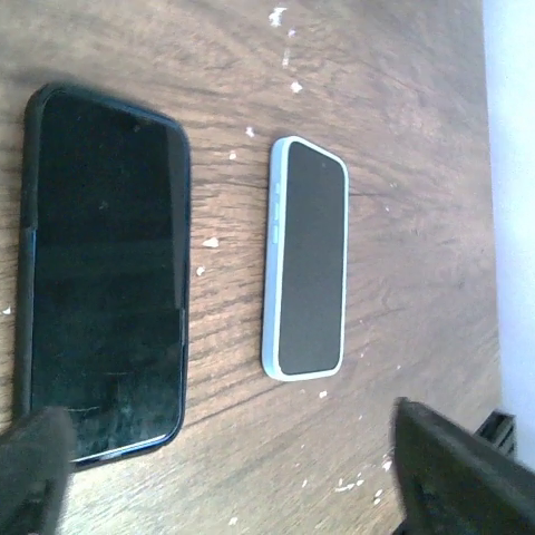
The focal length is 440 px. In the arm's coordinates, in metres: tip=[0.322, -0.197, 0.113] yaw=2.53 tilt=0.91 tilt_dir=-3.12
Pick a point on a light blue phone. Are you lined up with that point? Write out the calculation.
Light blue phone: at (305, 259)
Where the gripper would land, going straight down: (47, 375)
Gap right in the image: about 0.162 m
Gap up in the image: about 0.051 m
Image right, in the arm's axes = (cos(yaw), sin(yaw)) = (cos(2.53), sin(2.53)) = (-0.819, 0.574)
Image up, in the arm's axes = (-sin(yaw), cos(yaw)) = (-0.574, -0.819)
Move = gap right * image right + gap up * image up = 0.162 * (-0.819, 0.574) + 0.051 * (-0.574, -0.819) = (-0.162, 0.051) m
Target = tip + move = (0.322, -0.197) + (-0.162, 0.051) = (0.160, -0.146) m
Distance to move = sqrt((-0.162)^2 + 0.051^2) = 0.170 m
Lined up (within 0.02 m)? 0.170 >= 0.02, so no
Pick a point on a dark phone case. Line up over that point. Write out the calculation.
Dark phone case: at (101, 273)
Where the gripper would land, going straight down: (47, 375)
Gap right in the image: about 0.021 m
Gap up in the image: about 0.038 m
Image right, in the arm's axes = (cos(yaw), sin(yaw)) = (cos(2.53), sin(2.53)) = (-0.819, 0.574)
Image up, in the arm's axes = (-sin(yaw), cos(yaw)) = (-0.574, -0.819)
Move = gap right * image right + gap up * image up = 0.021 * (-0.819, 0.574) + 0.038 * (-0.574, -0.819) = (-0.039, -0.019) m
Target = tip + move = (0.322, -0.197) + (-0.039, -0.019) = (0.283, -0.216) m
Distance to move = sqrt((-0.039)^2 + (-0.019)^2) = 0.043 m
Lined up before the move (within 0.02 m)? 0.043 >= 0.02, so no
